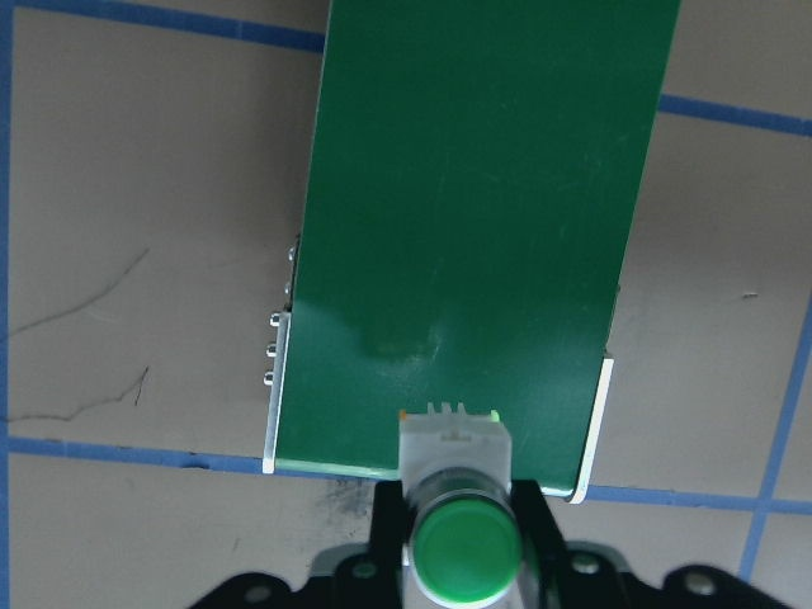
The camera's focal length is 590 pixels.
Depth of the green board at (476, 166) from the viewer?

I'd estimate 26.0 cm.

